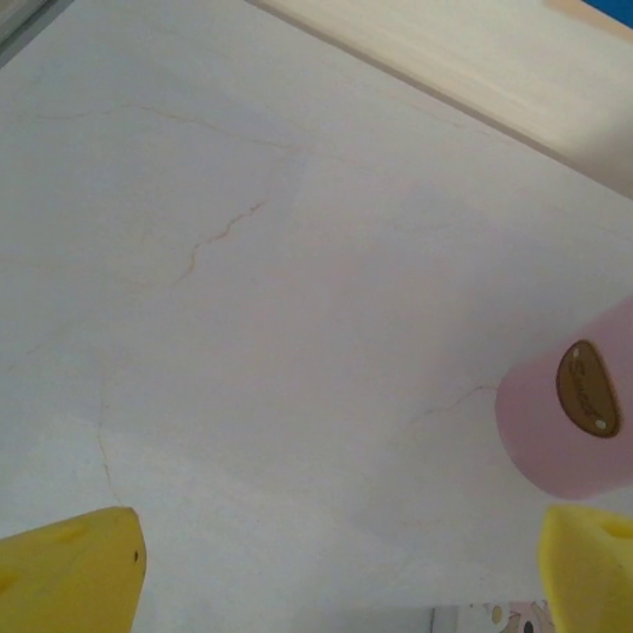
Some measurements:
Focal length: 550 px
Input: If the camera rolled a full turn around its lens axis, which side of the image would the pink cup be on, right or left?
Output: Right
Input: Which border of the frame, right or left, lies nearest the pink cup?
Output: Right
